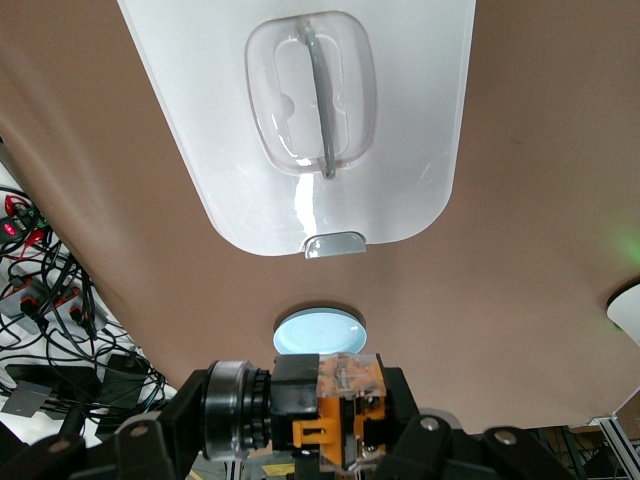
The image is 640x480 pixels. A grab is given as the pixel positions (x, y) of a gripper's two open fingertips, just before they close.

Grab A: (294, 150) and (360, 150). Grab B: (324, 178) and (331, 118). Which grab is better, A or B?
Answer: A

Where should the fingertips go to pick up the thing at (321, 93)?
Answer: [[304, 116], [342, 111]]

